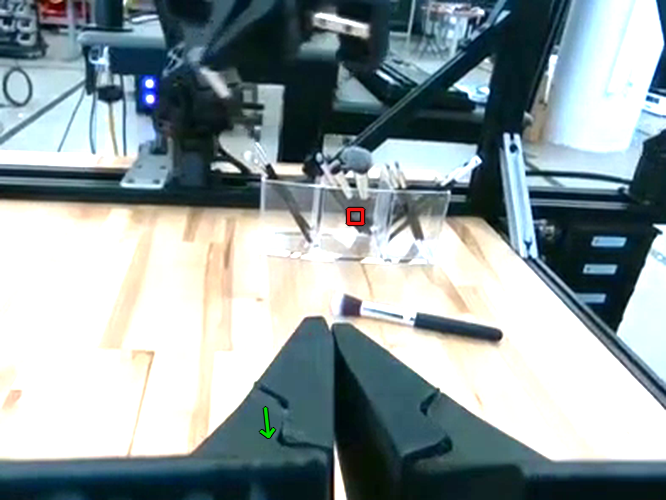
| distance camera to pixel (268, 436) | 6.2 centimeters |
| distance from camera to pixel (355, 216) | 55.0 centimeters |
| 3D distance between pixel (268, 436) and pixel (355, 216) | 49.2 centimeters |
